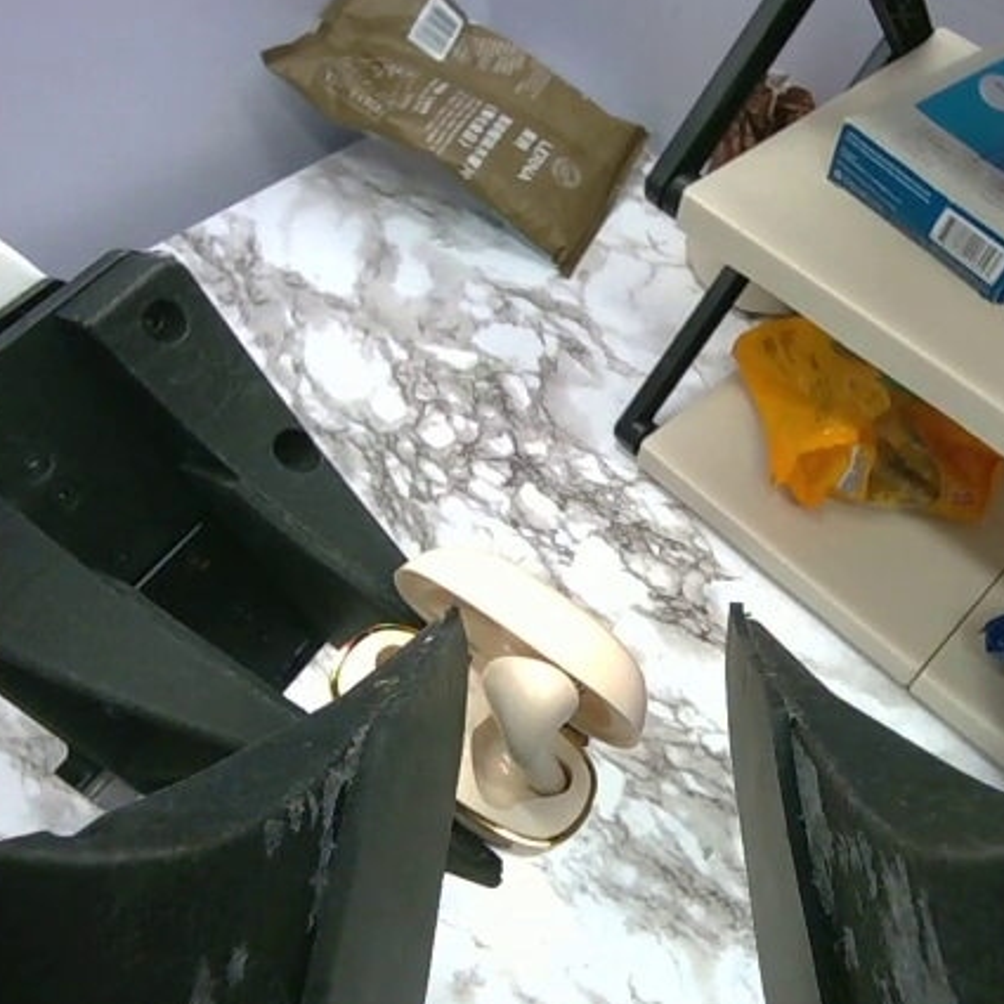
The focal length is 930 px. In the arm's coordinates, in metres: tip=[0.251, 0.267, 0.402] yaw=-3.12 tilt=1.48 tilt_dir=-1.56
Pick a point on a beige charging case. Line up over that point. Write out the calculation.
Beige charging case: at (513, 615)
Spot straight below the gripper: (589, 674)
Error right in the image ≈ -0.014 m
Error up in the image ≈ 0.008 m
Image right, in the arm's axes = (cos(yaw), sin(yaw)) = (cos(-3.12), sin(-3.12)) = (-1.000, -0.022)
Image up, in the arm's axes = (-sin(yaw), cos(yaw)) = (0.022, -1.000)
Move = error right × image right + error up × image up = -0.014 × (-1.000, -0.022) + 0.008 × (0.022, -1.000) = (0.014, -0.008) m
Goal = tip + move = (0.251, 0.267) + (0.014, -0.008) = (0.265, 0.259) m
Length of the move = √(0.014² + (-0.008)²) = 0.016 m
Lined up before the move (within 0.02 m)? 0.016 < 0.02, so yes
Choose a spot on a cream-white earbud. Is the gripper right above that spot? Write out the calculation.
Cream-white earbud: at (535, 700)
Spot straight below the gripper: (589, 674)
Error right in the image ≈ -0.009 m
Error up in the image ≈ -0.007 m
Image right, in the arm's axes = (cos(yaw), sin(yaw)) = (cos(-3.12), sin(-3.12)) = (-1.000, -0.022)
Image up, in the arm's axes = (-sin(yaw), cos(yaw)) = (0.022, -1.000)
Move = error right × image right + error up × image up = -0.009 × (-1.000, -0.022) + (-0.007) × (0.022, -1.000) = (0.009, 0.007) m
Goal = tip + move = (0.251, 0.267) + (0.009, 0.007) = (0.260, 0.274) m
Length of the move = √(0.009² + 0.007²) = 0.011 m
Lined up (within 0.02 m)? 0.011 < 0.02, so yes
